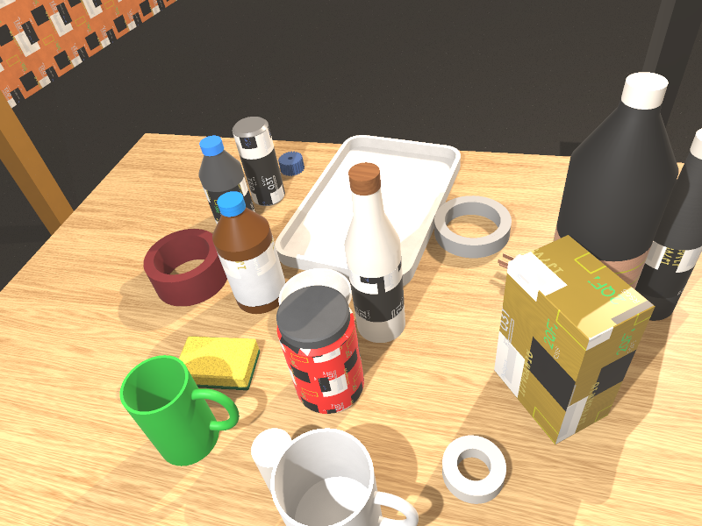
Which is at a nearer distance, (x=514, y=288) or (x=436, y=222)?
(x=514, y=288)

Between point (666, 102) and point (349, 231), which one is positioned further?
point (666, 102)

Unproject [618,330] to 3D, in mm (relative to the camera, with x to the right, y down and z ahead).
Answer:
(215, 55, 444)

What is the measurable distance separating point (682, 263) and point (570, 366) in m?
0.212

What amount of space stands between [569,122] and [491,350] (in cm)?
225.9

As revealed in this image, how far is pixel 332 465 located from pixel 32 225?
243.0cm

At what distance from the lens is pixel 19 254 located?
7.679 feet

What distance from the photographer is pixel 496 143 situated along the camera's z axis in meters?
2.531

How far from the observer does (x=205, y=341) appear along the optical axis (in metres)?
0.663

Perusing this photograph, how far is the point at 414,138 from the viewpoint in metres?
2.634

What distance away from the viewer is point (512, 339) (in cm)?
55.0

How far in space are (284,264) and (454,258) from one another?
9.30 inches

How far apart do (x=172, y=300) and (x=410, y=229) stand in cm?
34.4

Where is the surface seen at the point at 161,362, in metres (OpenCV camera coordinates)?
(-0.190, 0.100, 0.555)

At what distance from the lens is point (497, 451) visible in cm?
53.6

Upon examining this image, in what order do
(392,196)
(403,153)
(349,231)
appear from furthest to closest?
(403,153) → (392,196) → (349,231)

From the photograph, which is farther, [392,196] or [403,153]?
[403,153]

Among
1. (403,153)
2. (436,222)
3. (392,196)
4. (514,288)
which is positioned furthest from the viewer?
(403,153)

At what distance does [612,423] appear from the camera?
562 mm

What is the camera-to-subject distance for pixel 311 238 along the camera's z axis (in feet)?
2.644

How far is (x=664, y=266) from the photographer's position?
0.586 meters

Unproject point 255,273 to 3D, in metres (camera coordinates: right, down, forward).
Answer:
(-0.115, 0.012, 0.668)

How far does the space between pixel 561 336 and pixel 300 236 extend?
44.1 cm
